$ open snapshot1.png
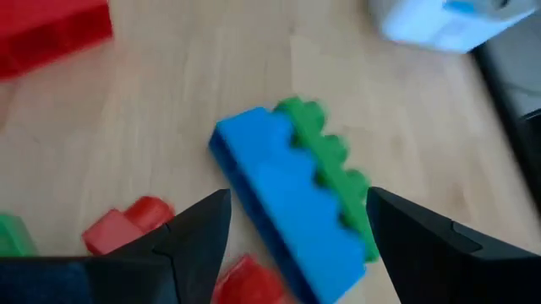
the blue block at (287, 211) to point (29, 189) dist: 14.2 cm.
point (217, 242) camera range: 9.1 cm.
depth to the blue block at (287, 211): 16.4 cm.
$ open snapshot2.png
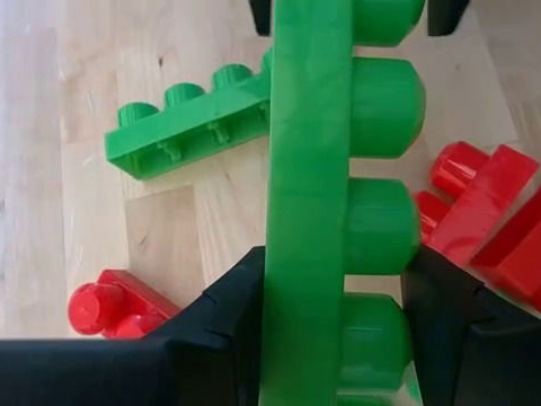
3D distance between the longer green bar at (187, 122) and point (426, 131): 13.3 cm.
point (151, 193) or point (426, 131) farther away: Point (151, 193).
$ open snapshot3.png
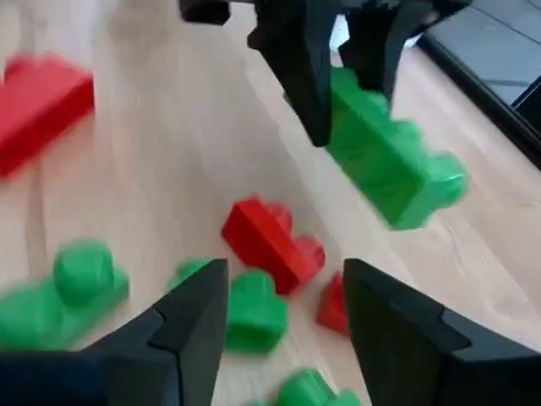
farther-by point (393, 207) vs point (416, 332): 11.5 cm.
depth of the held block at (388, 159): 18.1 cm.
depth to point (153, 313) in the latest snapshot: 7.1 cm.
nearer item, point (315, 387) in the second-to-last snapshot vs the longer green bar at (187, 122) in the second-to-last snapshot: Point (315, 387) in the second-to-last snapshot.
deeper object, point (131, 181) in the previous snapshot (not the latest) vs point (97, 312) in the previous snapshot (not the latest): Point (131, 181) in the previous snapshot (not the latest).
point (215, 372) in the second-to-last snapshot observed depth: 6.2 cm.
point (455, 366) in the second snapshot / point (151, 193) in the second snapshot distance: 20.5 cm.
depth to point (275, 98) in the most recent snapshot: 37.7 cm.
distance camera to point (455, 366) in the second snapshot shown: 6.7 cm.
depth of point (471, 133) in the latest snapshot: 44.6 cm.
